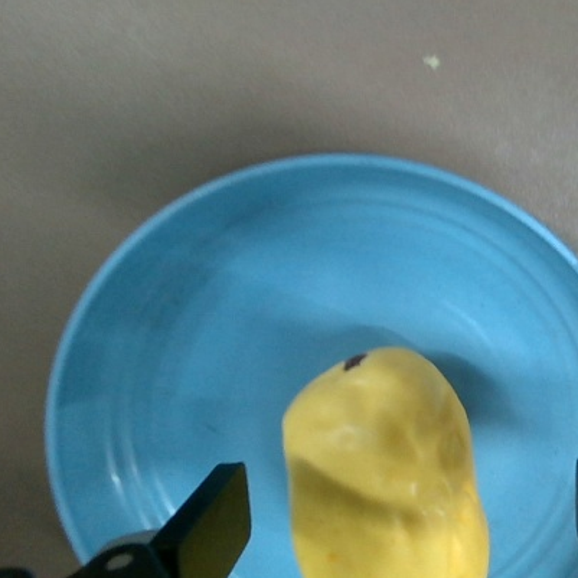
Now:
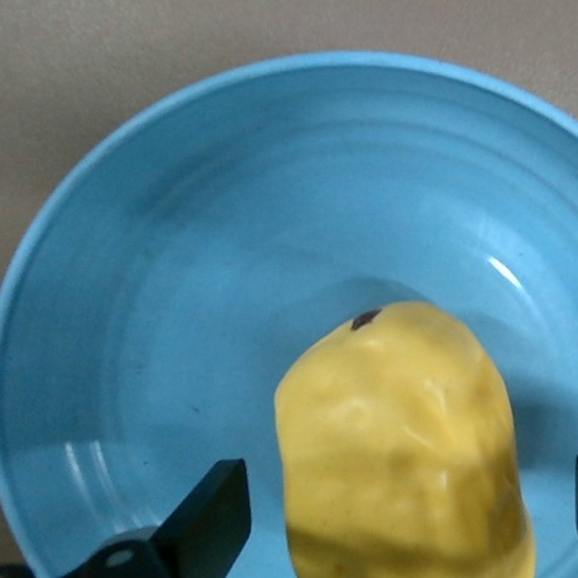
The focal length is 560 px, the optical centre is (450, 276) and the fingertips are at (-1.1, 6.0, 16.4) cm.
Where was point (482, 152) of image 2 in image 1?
[450, 225]
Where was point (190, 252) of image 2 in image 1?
[211, 302]
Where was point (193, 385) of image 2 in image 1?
[212, 409]
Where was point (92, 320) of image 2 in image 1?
[131, 358]
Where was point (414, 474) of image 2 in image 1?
[391, 483]
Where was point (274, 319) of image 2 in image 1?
[280, 354]
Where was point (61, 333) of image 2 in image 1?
[106, 369]
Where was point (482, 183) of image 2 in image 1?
[451, 248]
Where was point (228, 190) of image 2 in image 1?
[243, 253]
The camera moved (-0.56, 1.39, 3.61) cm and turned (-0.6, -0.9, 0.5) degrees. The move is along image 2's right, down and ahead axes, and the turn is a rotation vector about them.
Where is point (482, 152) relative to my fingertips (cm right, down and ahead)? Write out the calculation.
Match in image 1: (450, 225)
Lens distortion: small
Without the rotation = (450, 225) rotated by (0.6, 0.9, -0.5) degrees = (458, 219)
Shift in y = 219 - 152 = 67 px
Pixels from centre = 219 - 276 = -57 px
Depth = (focal length · move down - pixels from centre · move ahead) / shift = (560 · 1.39 - (-57) · 3.61) / 67 = (778.4 - (-205.77)) / 67 = 984.17 / 67 = 14.7 cm
Right of the camera = (x - centre x) · depth / focal length = (482 - 450) · 14.7 / 560 = 0.8 cm
Down from the camera = (y - centre y) · depth / focal length = (152 - 276) · 14.7 / 560 = -3.3 cm
Offset = (right, down, depth) - fingertips = (0.8, -3.3, 14.7) - (-1.1, 6.0, 16.4) = (1.9, -9.3, -1.7) cm
Between the fingers? no
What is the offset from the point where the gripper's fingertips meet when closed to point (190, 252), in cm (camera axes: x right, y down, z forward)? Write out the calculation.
Match in image 1: (211, 302)
Lens distortion: small
Without the rotation = (211, 302) rotated by (0.6, 0.9, -0.5) degrees = (222, 298)
Shift in y = 298 - 252 = 46 px
Pixels from centre = 298 - 276 = 22 px
Depth = (focal length · move down - pixels from centre · move ahead) / shift = (560 · 1.39 - 22 · 3.61) / 46 = (778.4 - 79.42) / 46 = 698.98 / 46 = 15.2 cm
Right of the camera = (x - centre x) · depth / focal length = (190 - 450) · 15.2 / 560 = -7.1 cm
Down from the camera = (y - centre y) · depth / focal length = (252 - 276) · 15.2 / 560 = -0.7 cm
Offset = (right, down, depth) - fingertips = (-7.1, -0.7, 15.2) - (-1.1, 6.0, 16.4) = (-6.0, -6.7, -1.2) cm
Between the fingers? no
